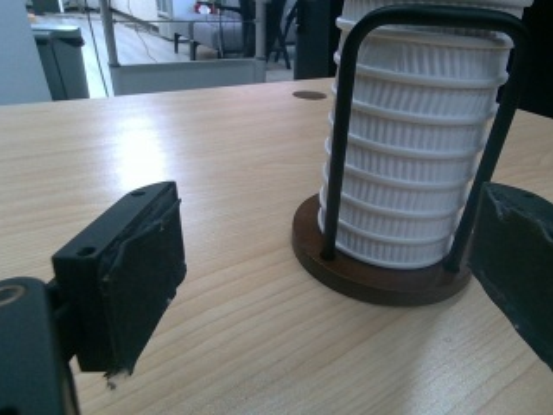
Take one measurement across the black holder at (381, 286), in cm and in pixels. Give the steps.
True size ≈ 7.2 cm
Edges: (334, 128), (492, 173)
Size in the image = √((492 - 334)² + (173 - 128)²) = 164 px
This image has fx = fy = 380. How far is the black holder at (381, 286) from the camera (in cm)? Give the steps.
Depth = focal length · true size / size in the image = 380 · 7.2 / 164 = 16.7 cm
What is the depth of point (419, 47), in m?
0.14
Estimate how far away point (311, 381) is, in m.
0.15
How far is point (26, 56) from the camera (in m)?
1.39
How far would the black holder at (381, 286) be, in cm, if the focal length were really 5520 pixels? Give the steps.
Depth = focal length · true size / size in the image = 5520 · 7.2 / 164 = 242.3 cm
